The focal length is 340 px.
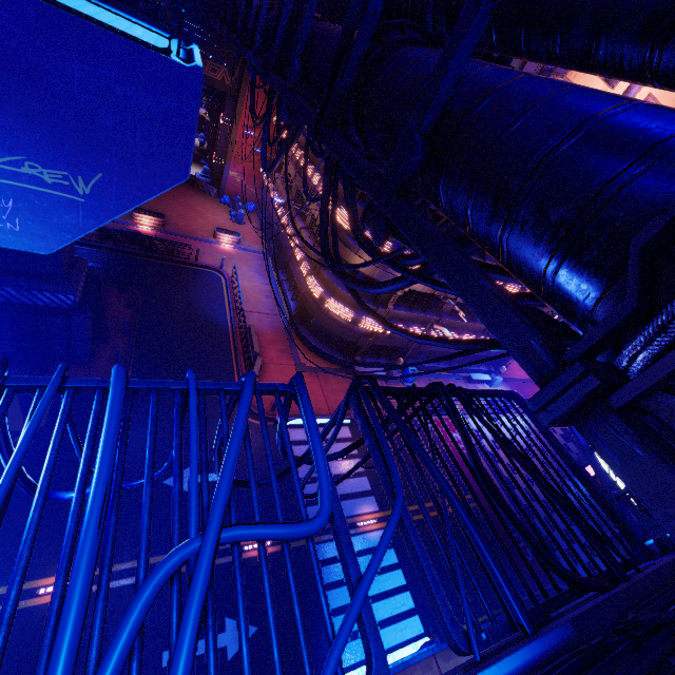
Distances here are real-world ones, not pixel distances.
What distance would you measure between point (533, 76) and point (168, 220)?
31.4 meters

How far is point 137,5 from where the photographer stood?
13.6 meters

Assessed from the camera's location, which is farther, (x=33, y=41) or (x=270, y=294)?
(x=270, y=294)

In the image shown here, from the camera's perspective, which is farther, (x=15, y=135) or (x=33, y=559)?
(x=33, y=559)

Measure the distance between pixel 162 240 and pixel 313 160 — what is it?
12395mm

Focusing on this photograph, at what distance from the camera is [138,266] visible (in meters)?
23.1

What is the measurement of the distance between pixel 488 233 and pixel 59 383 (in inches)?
133

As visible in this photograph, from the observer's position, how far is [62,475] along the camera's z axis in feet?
41.6

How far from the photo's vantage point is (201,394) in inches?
110

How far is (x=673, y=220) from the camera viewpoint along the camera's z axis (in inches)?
58.1

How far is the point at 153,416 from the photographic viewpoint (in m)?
2.49

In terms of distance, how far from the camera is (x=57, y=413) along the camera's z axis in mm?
14164

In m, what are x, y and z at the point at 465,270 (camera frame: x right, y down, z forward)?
(0.90, -0.47, 2.38)

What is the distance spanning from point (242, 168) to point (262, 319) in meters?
20.0

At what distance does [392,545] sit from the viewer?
15.8 meters

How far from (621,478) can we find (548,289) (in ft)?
4.26

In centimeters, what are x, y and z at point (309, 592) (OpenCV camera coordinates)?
(-109, 990, 1312)

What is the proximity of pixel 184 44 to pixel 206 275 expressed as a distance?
1594cm

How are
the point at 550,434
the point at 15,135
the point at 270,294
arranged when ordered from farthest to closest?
the point at 270,294, the point at 15,135, the point at 550,434

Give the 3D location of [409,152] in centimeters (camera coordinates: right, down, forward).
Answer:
(66, -169, 309)

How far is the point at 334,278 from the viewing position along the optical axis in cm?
2102

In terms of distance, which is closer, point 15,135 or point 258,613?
point 15,135

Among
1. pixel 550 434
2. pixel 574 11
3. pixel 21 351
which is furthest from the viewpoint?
pixel 21 351
